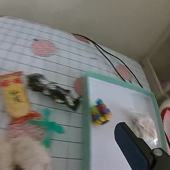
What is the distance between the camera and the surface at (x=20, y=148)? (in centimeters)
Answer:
The distance from the camera to the surface at (x=20, y=148) is 14.0 centimeters.
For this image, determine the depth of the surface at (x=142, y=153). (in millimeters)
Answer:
The range from the camera to the surface at (x=142, y=153) is 73 millimeters.
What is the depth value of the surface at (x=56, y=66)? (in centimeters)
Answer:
Relative to the camera, the surface at (x=56, y=66) sits at a depth of 31.0 centimeters.
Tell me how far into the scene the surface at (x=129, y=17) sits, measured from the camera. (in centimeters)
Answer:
Looking through the camera, the surface at (x=129, y=17) is about 46.9 centimeters away.
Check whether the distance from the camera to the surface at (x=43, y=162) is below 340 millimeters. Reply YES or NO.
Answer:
YES.
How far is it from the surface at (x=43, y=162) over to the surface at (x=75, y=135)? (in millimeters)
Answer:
The straight-line distance between the surface at (x=43, y=162) and the surface at (x=75, y=135) is 95 millimeters.
